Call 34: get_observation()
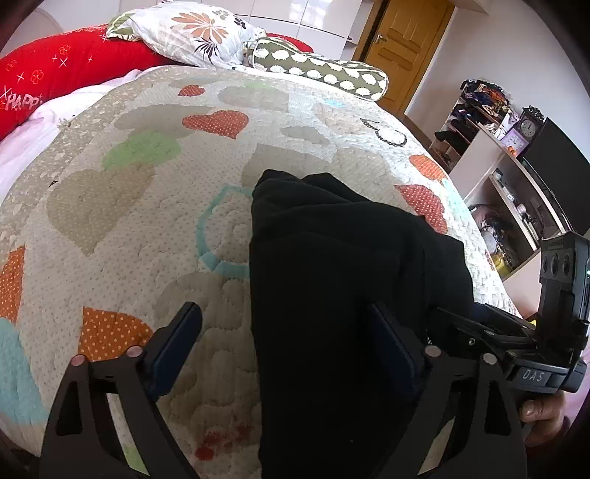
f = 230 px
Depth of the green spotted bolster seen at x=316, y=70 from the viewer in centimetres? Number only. 49.3
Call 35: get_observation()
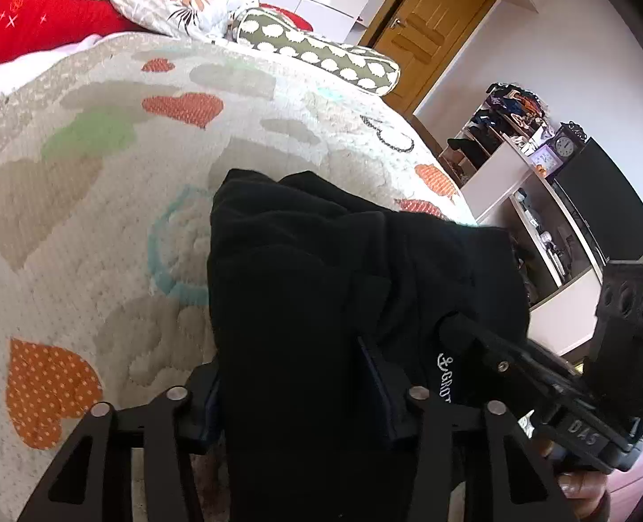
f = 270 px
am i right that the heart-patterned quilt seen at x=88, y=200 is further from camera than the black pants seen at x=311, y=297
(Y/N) Y
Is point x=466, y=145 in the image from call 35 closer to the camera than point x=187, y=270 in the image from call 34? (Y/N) N
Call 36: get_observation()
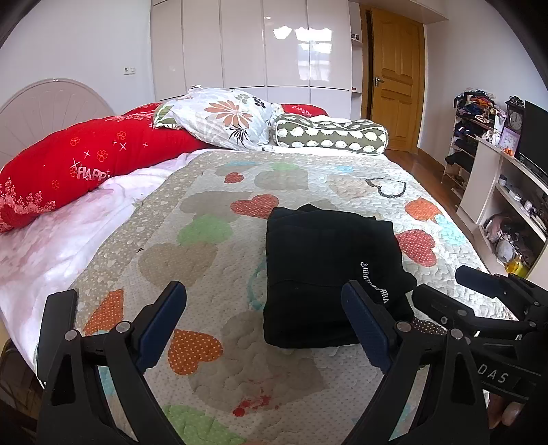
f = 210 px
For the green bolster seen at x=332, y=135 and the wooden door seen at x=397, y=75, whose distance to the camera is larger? wooden door
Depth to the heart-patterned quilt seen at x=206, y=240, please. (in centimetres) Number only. 33.3
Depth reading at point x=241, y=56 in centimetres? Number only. 162.7
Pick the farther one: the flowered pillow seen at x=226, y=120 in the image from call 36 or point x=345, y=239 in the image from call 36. flowered pillow seen at x=226, y=120 in the image from call 36
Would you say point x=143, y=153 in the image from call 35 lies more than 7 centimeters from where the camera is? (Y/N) Y
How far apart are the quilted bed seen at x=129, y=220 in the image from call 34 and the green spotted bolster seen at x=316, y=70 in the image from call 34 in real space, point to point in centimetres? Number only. 60.7
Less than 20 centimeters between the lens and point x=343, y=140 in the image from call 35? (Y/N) N
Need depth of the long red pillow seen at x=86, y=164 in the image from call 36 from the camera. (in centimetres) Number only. 47.7
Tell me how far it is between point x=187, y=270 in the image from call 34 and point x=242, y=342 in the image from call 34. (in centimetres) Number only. 6.0
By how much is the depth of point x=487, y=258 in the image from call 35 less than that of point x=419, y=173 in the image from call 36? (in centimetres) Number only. 174.4
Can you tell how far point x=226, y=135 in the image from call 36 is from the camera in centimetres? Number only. 65.1
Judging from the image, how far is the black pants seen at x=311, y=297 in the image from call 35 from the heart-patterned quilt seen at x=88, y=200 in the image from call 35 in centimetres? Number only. 16.0
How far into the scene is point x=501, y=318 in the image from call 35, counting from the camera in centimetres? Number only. 13.2
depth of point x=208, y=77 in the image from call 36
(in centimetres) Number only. 178.7
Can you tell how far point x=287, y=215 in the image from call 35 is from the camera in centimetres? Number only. 12.4
